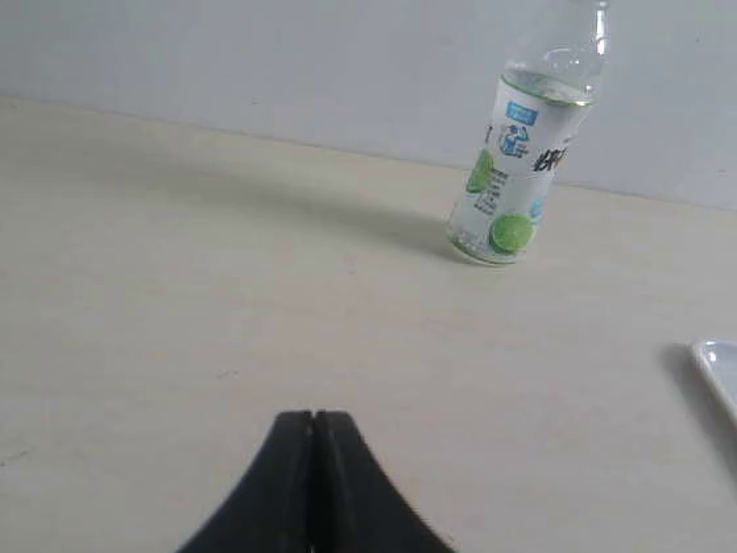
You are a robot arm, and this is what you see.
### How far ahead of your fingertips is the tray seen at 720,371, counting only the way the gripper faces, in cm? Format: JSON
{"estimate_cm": 31.1}

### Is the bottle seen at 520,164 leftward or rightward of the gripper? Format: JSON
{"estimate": "right"}

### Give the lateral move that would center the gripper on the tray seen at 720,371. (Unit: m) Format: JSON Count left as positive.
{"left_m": -0.285}

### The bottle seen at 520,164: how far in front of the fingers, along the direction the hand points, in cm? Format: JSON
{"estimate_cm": 38.6}

